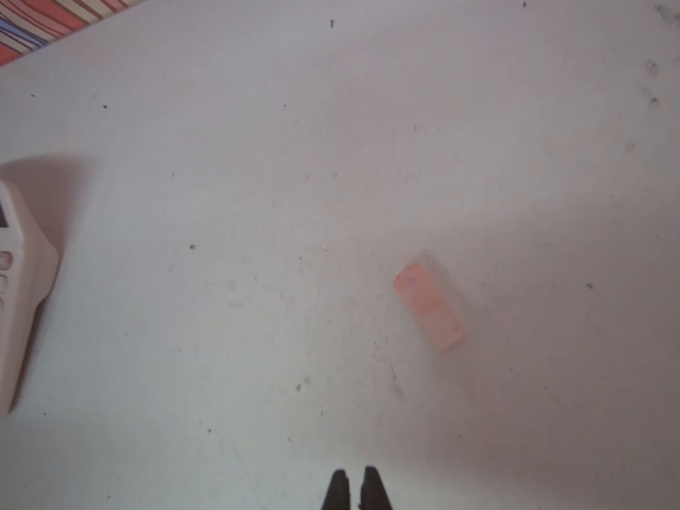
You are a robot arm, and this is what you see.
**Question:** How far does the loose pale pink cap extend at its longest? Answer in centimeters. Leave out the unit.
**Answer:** 4.0

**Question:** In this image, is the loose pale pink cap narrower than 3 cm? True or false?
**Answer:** true

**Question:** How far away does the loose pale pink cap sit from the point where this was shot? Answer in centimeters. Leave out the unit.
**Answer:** 15.1

